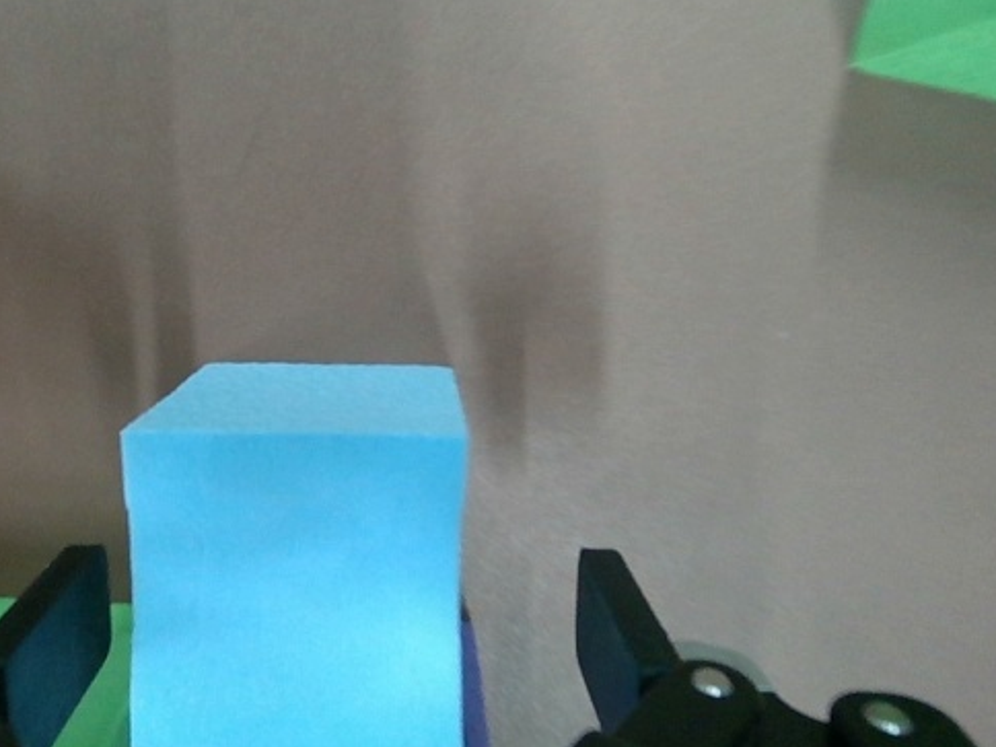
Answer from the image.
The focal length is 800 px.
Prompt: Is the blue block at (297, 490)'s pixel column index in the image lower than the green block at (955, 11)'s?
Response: yes

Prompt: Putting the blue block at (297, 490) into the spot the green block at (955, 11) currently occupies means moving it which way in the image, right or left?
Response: right

